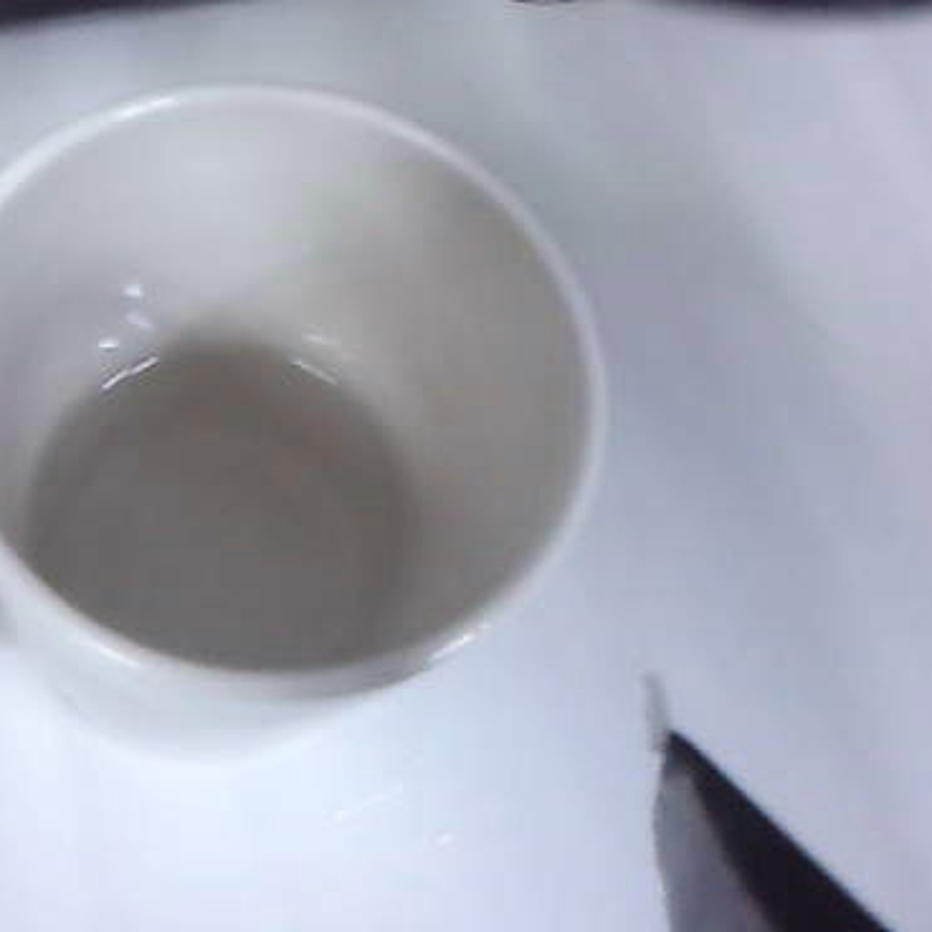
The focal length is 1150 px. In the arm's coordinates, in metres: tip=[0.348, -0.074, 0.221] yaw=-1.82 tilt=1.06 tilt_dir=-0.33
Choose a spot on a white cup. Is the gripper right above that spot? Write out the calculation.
White cup: at (348, 330)
Going straight down, the gripper lands at: (155, 926)
Gap right in the image ≈ 0.022 m
Gap up in the image ≈ 0.085 m
Image right, in the arm's axes = (cos(yaw), sin(yaw)) = (cos(-1.82), sin(-1.82)) = (-0.247, -0.969)
Image up, in the arm's axes = (-sin(yaw), cos(yaw)) = (0.969, -0.247)
Move = gap right · image right + gap up · image up = 0.022 · (-0.247, -0.969) + 0.085 · (0.969, -0.247) = (0.077, -0.042) m
Goal = tip + move = (0.348, -0.074) + (0.077, -0.042) = (0.425, -0.116) m
Length of the move = √(0.077² + (-0.042)²) = 0.088 m
Lined up (within 0.02 m)? 0.088 ≥ 0.02, so no
